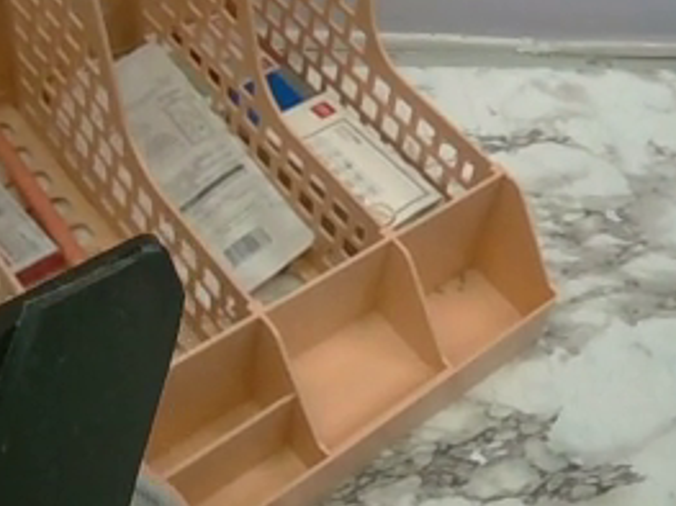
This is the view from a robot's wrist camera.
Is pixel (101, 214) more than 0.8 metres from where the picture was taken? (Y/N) N
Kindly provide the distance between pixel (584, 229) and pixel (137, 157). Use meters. Roughly 0.292 metres in a straight line.
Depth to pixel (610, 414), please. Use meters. Maybe 0.568 metres.
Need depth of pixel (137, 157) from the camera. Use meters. 0.522 metres or so.
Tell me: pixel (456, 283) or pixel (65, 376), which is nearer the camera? Pixel (65, 376), it seems.
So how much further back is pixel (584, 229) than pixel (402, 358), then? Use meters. 0.104 metres.
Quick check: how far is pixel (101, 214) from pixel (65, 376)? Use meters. Around 0.499 metres, point to point.
